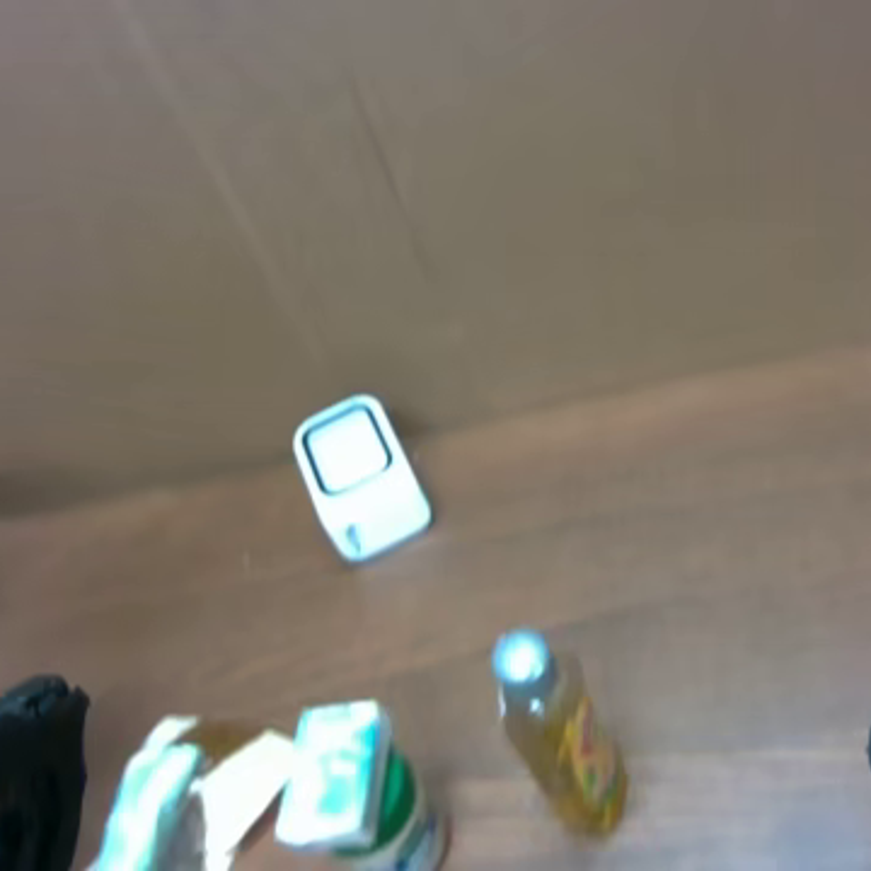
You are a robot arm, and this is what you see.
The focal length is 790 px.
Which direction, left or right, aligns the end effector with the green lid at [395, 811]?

Left

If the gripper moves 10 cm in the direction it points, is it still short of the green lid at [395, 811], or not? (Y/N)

Y

